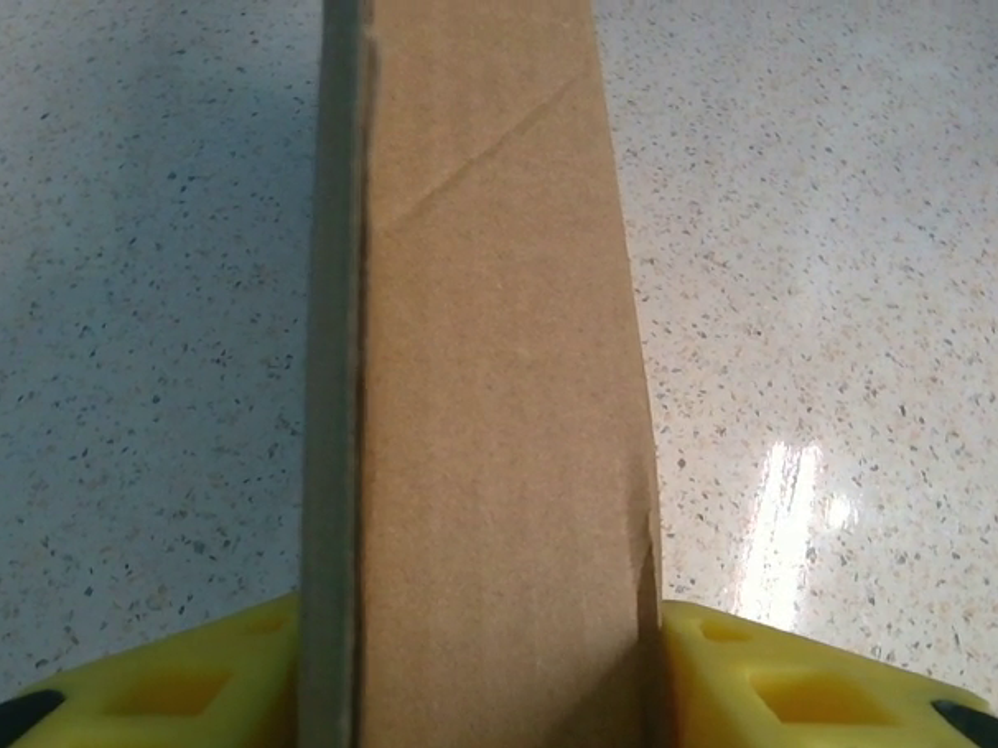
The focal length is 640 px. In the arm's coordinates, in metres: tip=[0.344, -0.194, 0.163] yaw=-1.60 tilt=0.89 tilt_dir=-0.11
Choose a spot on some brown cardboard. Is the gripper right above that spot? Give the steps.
Brown cardboard: pixel (508, 564)
Spot straight below the gripper: (492, 630)
Offset right in the picture ~ 0.000 m
Offset up in the picture ~ 0.006 m
Picture right, in the arm's axes = (cos(yaw), sin(yaw)) = (cos(-1.60), sin(-1.60)) = (-0.029, -1.000)
Picture up, in the arm's axes = (-sin(yaw), cos(yaw)) = (1.000, -0.029)
Move = offset right * picture right + offset up * picture up = 0.000 * (-0.029, -1.000) + 0.006 * (1.000, -0.029) = (0.006, 0.000) m
Target = tip + move = (0.344, -0.194) + (0.006, 0.000) = (0.350, -0.194) m
Distance to move = sqrt(0.006**2 + 0.000**2) = 0.006 m
Lined up (within 0.02 m)? 0.006 < 0.02, so yes
